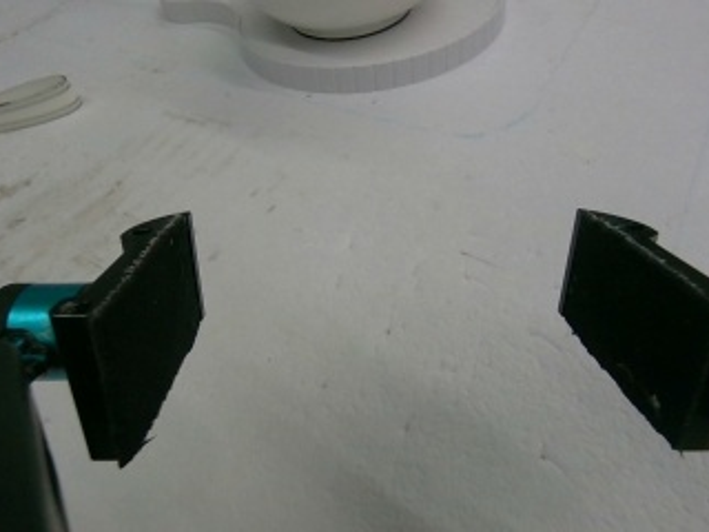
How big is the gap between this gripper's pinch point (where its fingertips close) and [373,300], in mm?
57

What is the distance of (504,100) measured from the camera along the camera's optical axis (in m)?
0.24

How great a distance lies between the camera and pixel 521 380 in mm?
144

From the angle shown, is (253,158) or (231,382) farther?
(253,158)

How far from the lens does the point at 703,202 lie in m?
0.18

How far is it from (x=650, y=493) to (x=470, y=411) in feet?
0.15

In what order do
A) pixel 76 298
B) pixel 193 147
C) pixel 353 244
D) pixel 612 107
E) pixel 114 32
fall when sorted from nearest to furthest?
pixel 76 298, pixel 353 244, pixel 612 107, pixel 193 147, pixel 114 32

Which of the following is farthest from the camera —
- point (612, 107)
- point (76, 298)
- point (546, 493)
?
point (612, 107)

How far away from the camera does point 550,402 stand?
0.14 metres

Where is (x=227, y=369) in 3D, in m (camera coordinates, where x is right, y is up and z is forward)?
(-0.042, -0.034, 0.159)

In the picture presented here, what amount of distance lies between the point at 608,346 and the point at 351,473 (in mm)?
76

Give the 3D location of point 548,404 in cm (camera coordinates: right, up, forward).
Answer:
(5.5, -4.0, 13.9)

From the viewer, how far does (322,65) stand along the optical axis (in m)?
0.26

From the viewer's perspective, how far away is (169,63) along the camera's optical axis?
310mm

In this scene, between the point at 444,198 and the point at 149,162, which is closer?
the point at 444,198

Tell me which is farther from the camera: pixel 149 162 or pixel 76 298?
pixel 149 162

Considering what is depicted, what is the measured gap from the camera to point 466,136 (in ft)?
0.73

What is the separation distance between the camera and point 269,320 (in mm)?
170

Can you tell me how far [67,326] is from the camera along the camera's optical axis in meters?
0.07

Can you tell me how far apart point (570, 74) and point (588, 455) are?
19.3 cm

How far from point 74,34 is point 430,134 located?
0.31m

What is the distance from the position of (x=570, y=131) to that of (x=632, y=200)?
0.05 metres

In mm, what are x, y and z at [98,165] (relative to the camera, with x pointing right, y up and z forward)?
(-133, 52, 245)

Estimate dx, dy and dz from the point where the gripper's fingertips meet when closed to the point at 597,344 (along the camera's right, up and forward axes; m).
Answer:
(0.042, -0.009, -0.015)

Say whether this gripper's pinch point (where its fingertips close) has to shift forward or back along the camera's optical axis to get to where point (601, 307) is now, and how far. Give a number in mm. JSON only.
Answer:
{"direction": "back", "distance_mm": 17}

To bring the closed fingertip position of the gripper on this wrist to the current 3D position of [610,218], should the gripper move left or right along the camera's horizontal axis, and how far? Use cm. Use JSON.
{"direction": "right", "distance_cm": 4.5}

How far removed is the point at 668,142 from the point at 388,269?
0.13m
